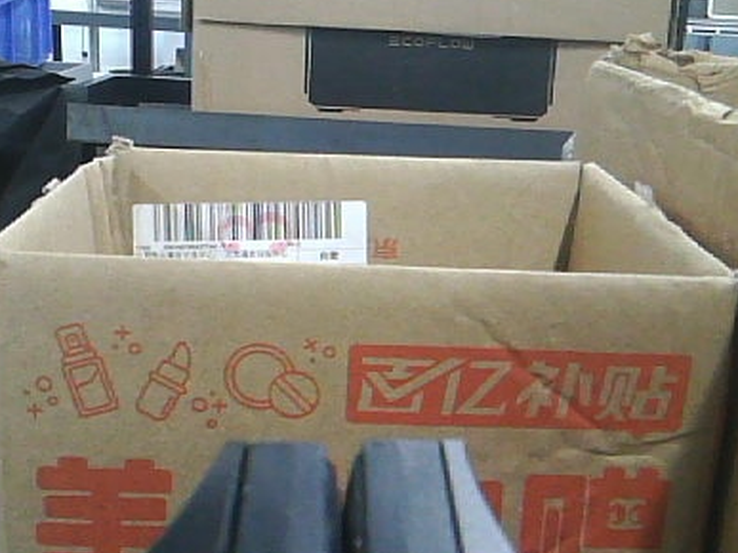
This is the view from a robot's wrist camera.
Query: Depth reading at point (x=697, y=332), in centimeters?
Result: Its depth is about 26.1cm.
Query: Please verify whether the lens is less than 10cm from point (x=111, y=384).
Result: No
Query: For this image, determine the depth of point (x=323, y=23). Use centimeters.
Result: The depth is 86.3cm.
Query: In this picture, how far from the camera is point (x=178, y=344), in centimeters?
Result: Somewhere near 25.3cm.
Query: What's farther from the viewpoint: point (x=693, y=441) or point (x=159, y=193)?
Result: I think point (x=159, y=193).
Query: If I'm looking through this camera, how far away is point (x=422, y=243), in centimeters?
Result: It's roughly 41.0cm from the lens.
